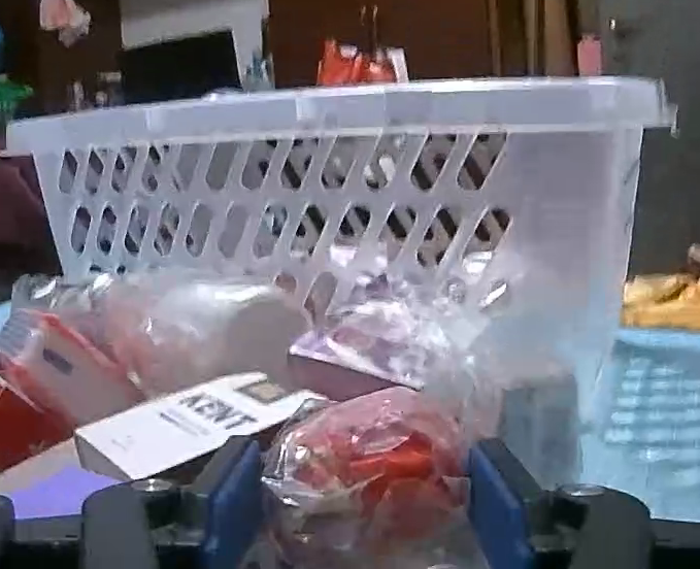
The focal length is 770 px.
Query: Give me the range from the camera to point [336, 373]. (in cm)
Result: 20.7 cm.
Query: Is point [227, 133] nearer the camera than point [48, 423] is?
Result: No.
Query: Using depth, how far is point [347, 341] from point [336, 373]? (in cm)
Result: 1.5 cm.
Query: At what distance from the camera does point [167, 295] appear? (in cm)
Result: 24.7 cm.
Query: Along the viewing direction, how far away is point [446, 70]? (in cm)
Result: 240.8 cm.
Query: What depth does the camera see point [366, 492] at? (in cm)
Result: 12.5 cm.
